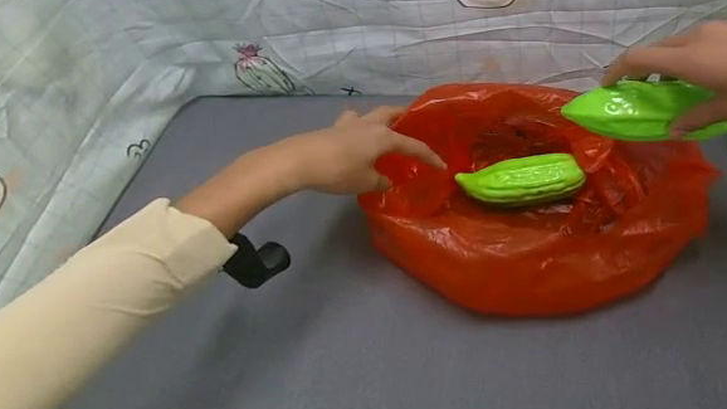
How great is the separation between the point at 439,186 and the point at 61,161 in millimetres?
357

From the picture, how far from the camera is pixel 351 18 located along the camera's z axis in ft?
2.127

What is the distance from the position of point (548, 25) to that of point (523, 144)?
0.495 ft

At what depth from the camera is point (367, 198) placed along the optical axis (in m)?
0.530

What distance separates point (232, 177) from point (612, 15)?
0.427 meters

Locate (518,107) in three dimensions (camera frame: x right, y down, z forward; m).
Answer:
(0.140, -0.098, 0.532)

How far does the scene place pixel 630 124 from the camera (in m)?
0.387

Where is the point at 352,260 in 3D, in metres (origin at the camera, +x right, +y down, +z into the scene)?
(-0.009, 0.057, 0.589)

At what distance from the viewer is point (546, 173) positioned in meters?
0.543

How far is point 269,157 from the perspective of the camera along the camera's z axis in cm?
43.2

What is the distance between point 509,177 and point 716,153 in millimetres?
231

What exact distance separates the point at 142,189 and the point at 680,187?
55.8cm

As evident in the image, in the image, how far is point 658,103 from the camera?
0.379 metres

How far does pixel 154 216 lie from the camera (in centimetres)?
39.9

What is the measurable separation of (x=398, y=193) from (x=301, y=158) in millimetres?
159

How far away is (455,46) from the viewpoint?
25.47 inches

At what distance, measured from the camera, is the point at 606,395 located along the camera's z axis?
46.2 cm

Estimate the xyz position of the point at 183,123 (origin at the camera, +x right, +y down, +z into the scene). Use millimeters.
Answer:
(-212, -111, 783)
